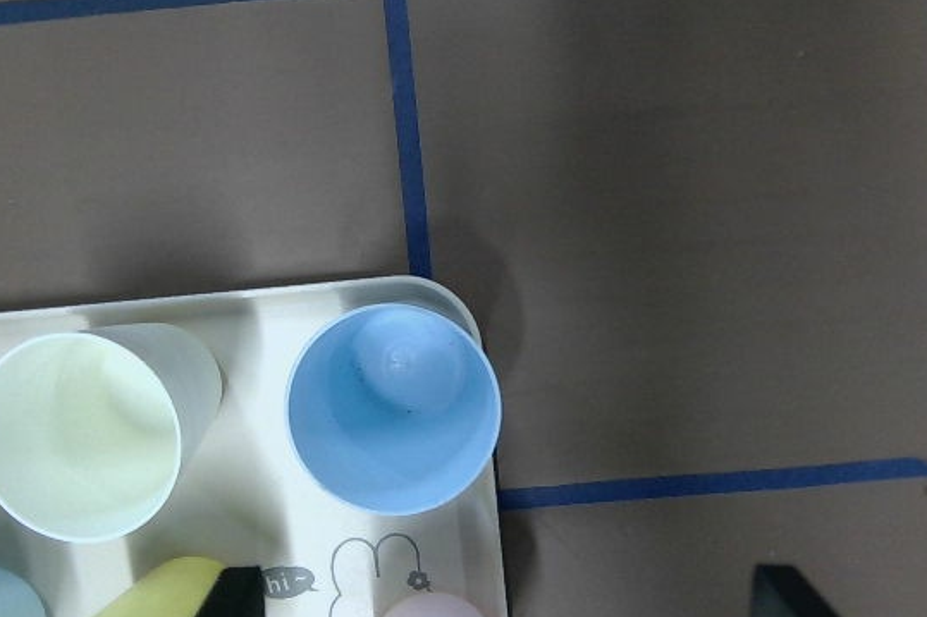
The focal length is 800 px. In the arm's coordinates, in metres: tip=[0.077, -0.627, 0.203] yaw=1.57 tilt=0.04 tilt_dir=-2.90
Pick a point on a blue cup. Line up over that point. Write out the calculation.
Blue cup: at (392, 387)
Going straight down, the gripper lands at: (494, 427)
Offset right in the picture ≈ -0.044 m
Offset up in the picture ≈ 0.000 m
Picture right, in the arm's axes = (cos(yaw), sin(yaw)) = (cos(1.57), sin(1.57)) = (0.001, 1.000)
Picture up, in the arm's axes = (-sin(yaw), cos(yaw)) = (-1.000, 0.001)
Move = offset right * picture right + offset up * picture up = -0.044 * (0.001, 1.000) + 0.000 * (-1.000, 0.001) = (0.000, -0.044) m
Goal = tip + move = (0.077, -0.627) + (0.000, -0.044) = (0.077, -0.671) m
Length of the move = sqrt(0.000^2 + (-0.044)^2) = 0.044 m
Lined up to begin with (within 0.02 m)? 0.044 >= 0.02, so no
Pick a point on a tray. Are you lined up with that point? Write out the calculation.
Tray: at (245, 506)
Going straight down, the gripper lands at: (494, 427)
Offset right in the picture ≈ -0.115 m
Offset up in the picture ≈ -0.055 m
Picture right, in the arm's axes = (cos(yaw), sin(yaw)) = (cos(1.57), sin(1.57)) = (0.001, 1.000)
Picture up, in the arm's axes = (-sin(yaw), cos(yaw)) = (-1.000, 0.001)
Move = offset right * picture right + offset up * picture up = -0.115 * (0.001, 1.000) + (-0.055) * (-1.000, 0.001) = (0.055, -0.115) m
Goal = tip + move = (0.077, -0.627) + (0.055, -0.115) = (0.132, -0.742) m
Length of the move = sqrt(0.055^2 + (-0.115)^2) = 0.127 m
Lined up (within 0.02 m)? 0.127 >= 0.02, so no
